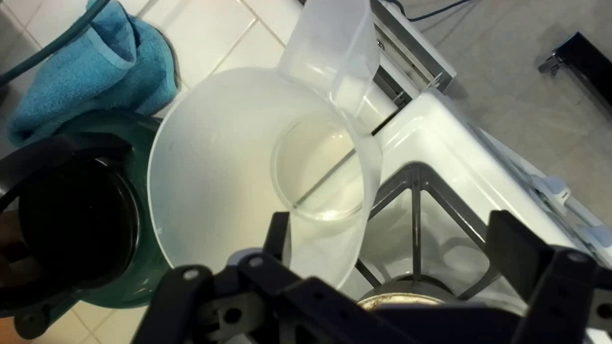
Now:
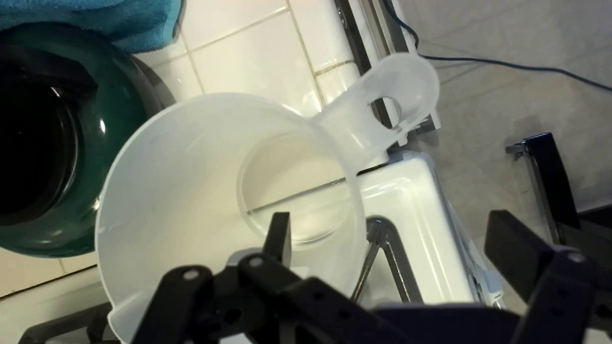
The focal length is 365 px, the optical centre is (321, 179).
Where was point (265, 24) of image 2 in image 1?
[244, 41]
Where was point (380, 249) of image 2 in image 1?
[422, 191]
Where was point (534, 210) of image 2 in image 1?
[597, 117]
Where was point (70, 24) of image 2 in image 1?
[96, 109]
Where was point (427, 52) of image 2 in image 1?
[418, 14]
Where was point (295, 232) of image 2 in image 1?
[338, 208]
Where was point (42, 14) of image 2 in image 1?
[73, 110]
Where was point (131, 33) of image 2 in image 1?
[144, 98]
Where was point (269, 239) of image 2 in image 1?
on the gripper
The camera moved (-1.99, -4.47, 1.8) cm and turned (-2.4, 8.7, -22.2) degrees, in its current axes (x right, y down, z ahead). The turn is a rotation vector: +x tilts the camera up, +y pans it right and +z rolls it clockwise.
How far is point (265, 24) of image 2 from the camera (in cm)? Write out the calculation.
In image 1: (244, 41)
Lens distortion: small
With the camera's turn undone = (244, 41) rotated by (2.4, -8.7, 22.2) degrees = (248, -12)
Parallax in y = -12 - 24 = -36 px
Pixels from centre = -12 - 179 = -191 px
Depth = (focal length * move down - pixels from centre * move ahead) / parallax = (365 * (-4.47) - (-191) * 1.8) / (-36) = (-1631.55 - (-343.8)) / (-36) = -1287.75 / (-36) = 35.8 cm
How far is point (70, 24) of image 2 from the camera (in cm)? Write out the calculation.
In image 1: (96, 109)
Lens distortion: small
With the camera's turn undone = (96, 109) rotated by (2.4, -8.7, 22.2) degrees = (62, -17)
Parallax in y = -17 - 24 = -41 px
Pixels from centre = -17 - 179 = -196 px
Depth = (focal length * move down - pixels from centre * move ahead) / parallax = (365 * (-4.47) - (-196) * 1.8) / (-41) = (-1631.55 - (-352.8)) / (-41) = -1278.75 / (-41) = 31.2 cm
